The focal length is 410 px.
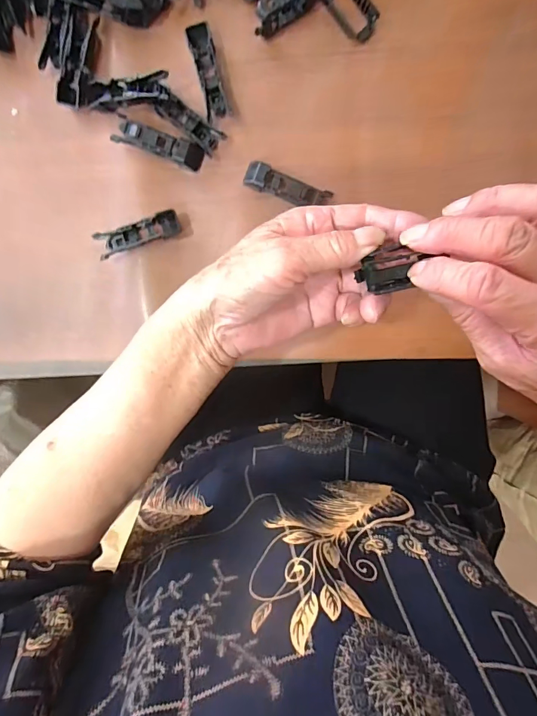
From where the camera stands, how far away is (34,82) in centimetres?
33.0

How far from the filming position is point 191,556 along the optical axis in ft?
0.917

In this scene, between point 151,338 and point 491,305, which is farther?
point 151,338

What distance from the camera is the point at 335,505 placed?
0.306 meters

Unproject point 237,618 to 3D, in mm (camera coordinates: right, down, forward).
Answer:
(-17, 143, 223)

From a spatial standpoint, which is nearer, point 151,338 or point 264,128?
point 151,338

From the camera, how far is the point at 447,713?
17.9 centimetres

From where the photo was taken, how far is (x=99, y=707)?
0.676ft

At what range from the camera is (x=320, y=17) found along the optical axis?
304 millimetres

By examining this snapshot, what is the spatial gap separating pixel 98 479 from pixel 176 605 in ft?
0.285

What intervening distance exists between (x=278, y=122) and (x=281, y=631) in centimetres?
34.1

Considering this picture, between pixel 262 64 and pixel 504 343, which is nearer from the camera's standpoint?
pixel 504 343

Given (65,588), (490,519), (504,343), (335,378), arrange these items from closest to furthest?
(504,343), (65,588), (490,519), (335,378)

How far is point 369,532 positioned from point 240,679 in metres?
0.128

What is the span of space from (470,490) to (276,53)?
0.412 meters

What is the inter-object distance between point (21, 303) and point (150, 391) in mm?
185

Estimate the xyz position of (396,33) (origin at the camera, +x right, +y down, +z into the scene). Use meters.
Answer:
(0.094, -0.238, 0.299)

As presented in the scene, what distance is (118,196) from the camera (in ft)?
1.080

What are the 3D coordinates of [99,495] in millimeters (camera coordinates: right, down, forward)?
(-105, 86, 253)

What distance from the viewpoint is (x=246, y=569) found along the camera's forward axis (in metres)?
0.259

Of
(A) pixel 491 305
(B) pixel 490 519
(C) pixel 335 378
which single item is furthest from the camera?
(C) pixel 335 378

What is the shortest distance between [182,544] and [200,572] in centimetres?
4.0

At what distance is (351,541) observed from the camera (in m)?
0.277
